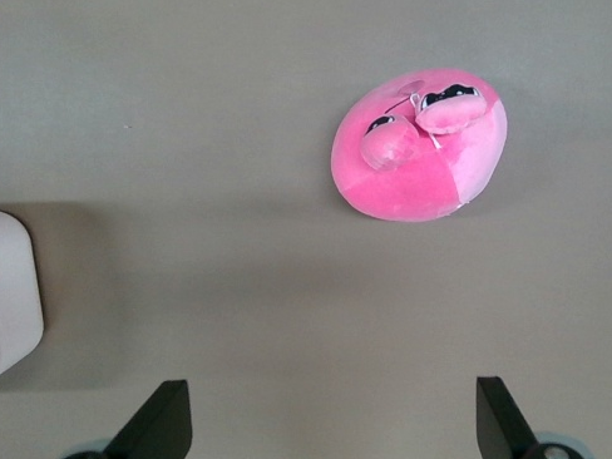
range to the toy at 420,149:
42 centimetres
planar gripper move to the toy at 420,149:
6 centimetres right, then 8 centimetres up
